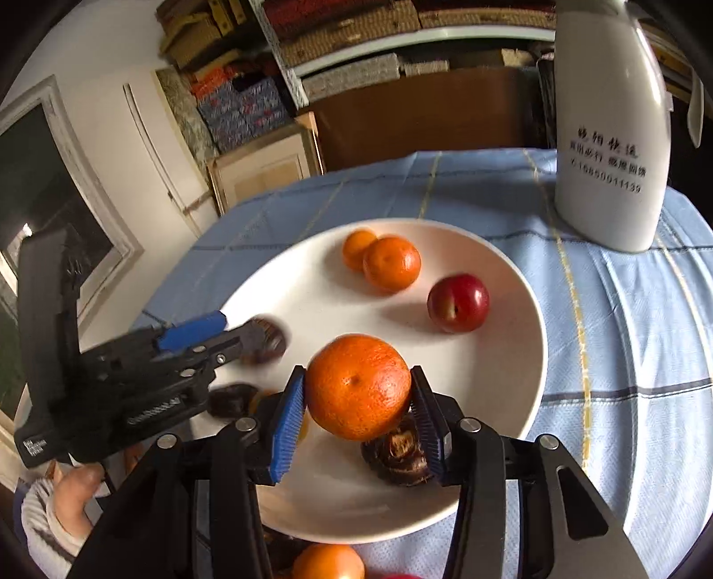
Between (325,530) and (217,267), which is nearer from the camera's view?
(325,530)

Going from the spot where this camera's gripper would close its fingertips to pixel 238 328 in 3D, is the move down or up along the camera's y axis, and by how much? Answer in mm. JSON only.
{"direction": "up", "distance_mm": 21}

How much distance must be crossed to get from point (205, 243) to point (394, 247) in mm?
434

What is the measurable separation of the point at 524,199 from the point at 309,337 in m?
0.289

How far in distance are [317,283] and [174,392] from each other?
182mm

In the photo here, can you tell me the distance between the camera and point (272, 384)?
0.665ft

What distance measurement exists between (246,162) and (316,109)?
0.413 m

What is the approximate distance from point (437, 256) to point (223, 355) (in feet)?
0.592

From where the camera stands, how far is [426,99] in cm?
75.2

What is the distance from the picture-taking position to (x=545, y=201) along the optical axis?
0.256 m

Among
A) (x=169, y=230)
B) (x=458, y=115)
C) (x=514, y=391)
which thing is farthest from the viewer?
(x=169, y=230)

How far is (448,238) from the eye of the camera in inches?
8.53

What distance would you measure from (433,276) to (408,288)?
0.023 m

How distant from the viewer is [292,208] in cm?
44.0

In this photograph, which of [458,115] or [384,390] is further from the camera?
[458,115]

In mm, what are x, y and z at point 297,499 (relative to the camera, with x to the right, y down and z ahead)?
(-34, 110, 123)

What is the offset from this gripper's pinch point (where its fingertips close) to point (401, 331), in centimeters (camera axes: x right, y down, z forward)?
(3.1, -1.6, 7.0)

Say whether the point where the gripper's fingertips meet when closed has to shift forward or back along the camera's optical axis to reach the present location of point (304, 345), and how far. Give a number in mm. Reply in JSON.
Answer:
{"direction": "forward", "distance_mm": 91}

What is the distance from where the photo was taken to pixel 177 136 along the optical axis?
97.3 centimetres

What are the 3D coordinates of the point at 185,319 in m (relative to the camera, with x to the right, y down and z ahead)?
(-0.235, 0.021, 0.320)

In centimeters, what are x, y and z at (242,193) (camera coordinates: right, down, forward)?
(-56.7, -54.0, 118.1)

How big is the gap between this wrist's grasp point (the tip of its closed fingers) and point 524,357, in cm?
9.2

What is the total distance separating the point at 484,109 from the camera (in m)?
0.699

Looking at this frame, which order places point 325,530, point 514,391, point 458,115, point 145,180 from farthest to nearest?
1. point 145,180
2. point 458,115
3. point 514,391
4. point 325,530

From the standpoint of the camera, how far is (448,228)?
0.712 ft

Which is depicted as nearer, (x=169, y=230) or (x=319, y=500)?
(x=319, y=500)

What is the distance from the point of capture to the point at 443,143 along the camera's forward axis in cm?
84.7
